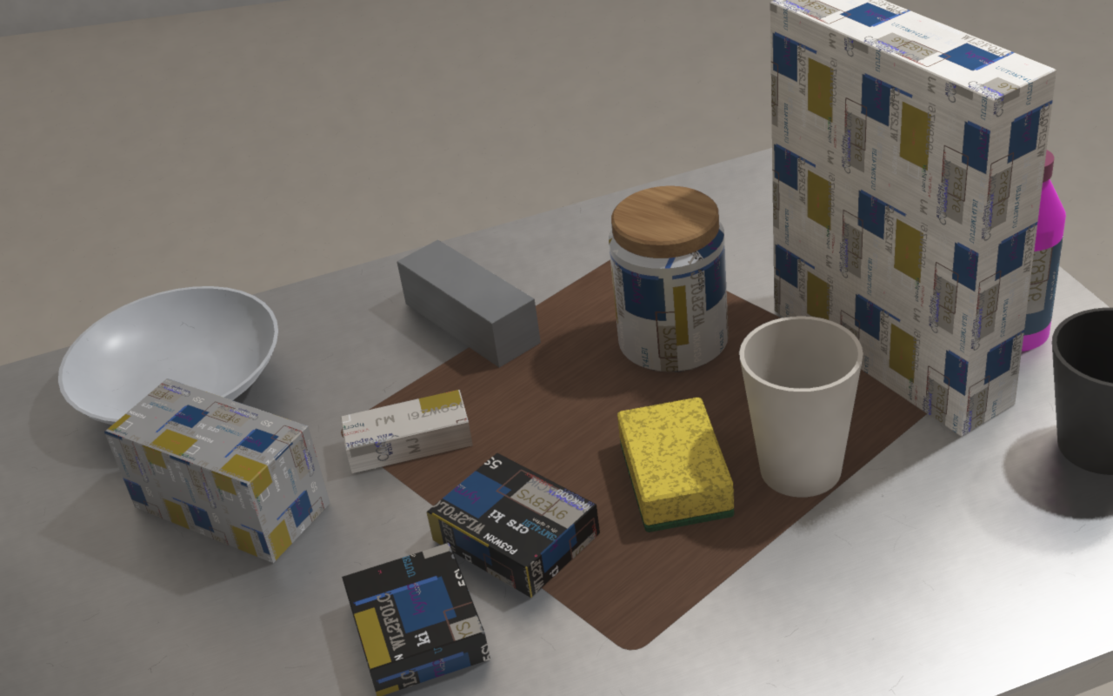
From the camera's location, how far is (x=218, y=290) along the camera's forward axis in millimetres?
1166

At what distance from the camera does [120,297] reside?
8.646ft

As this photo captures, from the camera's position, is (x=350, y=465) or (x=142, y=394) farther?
(x=142, y=394)

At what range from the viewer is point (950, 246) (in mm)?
906

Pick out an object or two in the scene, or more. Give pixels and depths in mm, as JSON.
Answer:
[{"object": "sponge", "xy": [675, 465], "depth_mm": 944}, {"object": "bowl", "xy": [170, 346], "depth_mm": 1161}]

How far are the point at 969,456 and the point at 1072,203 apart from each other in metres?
1.743

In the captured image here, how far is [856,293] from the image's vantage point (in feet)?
3.331

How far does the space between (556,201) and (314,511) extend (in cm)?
181.2

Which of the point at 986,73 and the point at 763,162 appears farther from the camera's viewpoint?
the point at 763,162

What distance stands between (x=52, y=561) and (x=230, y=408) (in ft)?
0.548

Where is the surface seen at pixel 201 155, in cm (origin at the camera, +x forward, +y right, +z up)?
(304.8, -77.9, 42.2)

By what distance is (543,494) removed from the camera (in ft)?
3.078

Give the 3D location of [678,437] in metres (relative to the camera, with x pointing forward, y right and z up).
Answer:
(0.966, 0.085, -0.062)

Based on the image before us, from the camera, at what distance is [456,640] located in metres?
0.849

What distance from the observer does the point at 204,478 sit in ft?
3.065

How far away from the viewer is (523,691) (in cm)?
84.6

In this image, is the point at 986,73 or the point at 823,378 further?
the point at 823,378

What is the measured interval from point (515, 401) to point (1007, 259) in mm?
375
